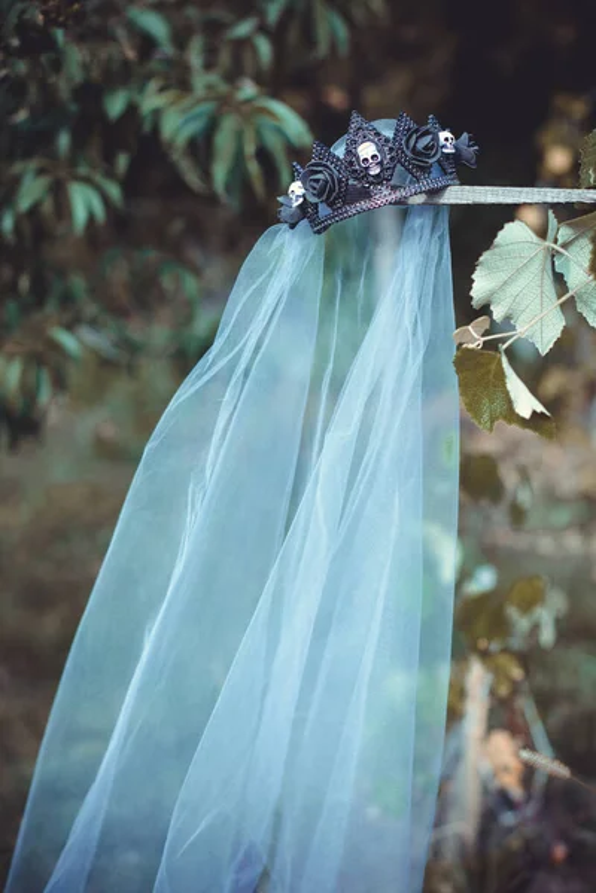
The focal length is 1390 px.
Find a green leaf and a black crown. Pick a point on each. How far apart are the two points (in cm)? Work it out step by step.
Green leaf: at (520, 282), depth ≈ 105.7 cm
Black crown: at (374, 171), depth ≈ 106.6 cm
Gap in the image plane ≈ 13.9 cm
Depth gap = 106.6 - 105.7 = 0.9 cm
Distance = √(gap in the image plane² + depth gap²) = √(13.9² + 0.9²) = 13.9 cm
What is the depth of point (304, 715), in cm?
113.4
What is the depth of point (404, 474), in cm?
110.3
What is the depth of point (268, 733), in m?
1.109
